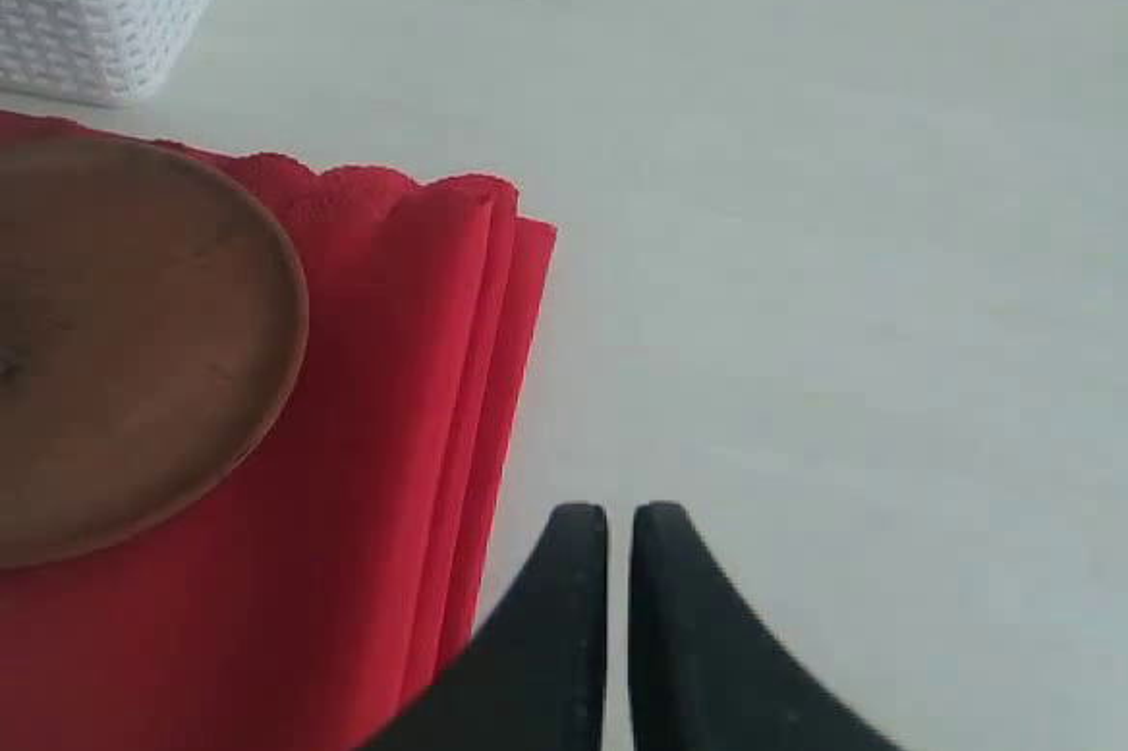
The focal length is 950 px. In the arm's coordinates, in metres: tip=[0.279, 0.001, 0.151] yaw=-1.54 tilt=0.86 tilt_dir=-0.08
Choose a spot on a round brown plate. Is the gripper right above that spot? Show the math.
Round brown plate: at (157, 305)
Where the gripper would land: (517, 706)
Offset right in the image ≈ -0.123 m
Offset up in the image ≈ 0.115 m
Image right, in the arm's axes = (cos(yaw), sin(yaw)) = (cos(-1.54), sin(-1.54)) = (0.031, -1.000)
Image up, in the arm's axes = (-sin(yaw), cos(yaw)) = (1.000, 0.031)
Move = offset right × image right + offset up × image up = -0.123 × (0.031, -1.000) + 0.115 × (1.000, 0.031) = (0.111, 0.127) m
Target = tip + move = (0.279, 0.001) + (0.111, 0.127) = (0.390, 0.128) m
Length of the move = √(0.111² + 0.127²) = 0.169 m
Lined up (within 0.02 m)? 0.169 ≥ 0.02, so no
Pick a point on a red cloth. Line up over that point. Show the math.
Red cloth: at (203, 663)
Where the gripper would land: (517, 706)
Offset right in the image ≈ -0.085 m
Offset up in the image ≈ 0.008 m
Image right, in the arm's axes = (cos(yaw), sin(yaw)) = (cos(-1.54), sin(-1.54)) = (0.031, -1.000)
Image up, in the arm's axes = (-sin(yaw), cos(yaw)) = (1.000, 0.031)
Move = offset right × image right + offset up × image up = -0.085 × (0.031, -1.000) + 0.008 × (1.000, 0.031) = (0.005, 0.085) m
Target = tip + move = (0.279, 0.001) + (0.005, 0.085) = (0.284, 0.086) m
Length of the move = √(0.005² + 0.085²) = 0.085 m
Lined up before the move (within 0.02 m)? 0.085 ≥ 0.02, so no
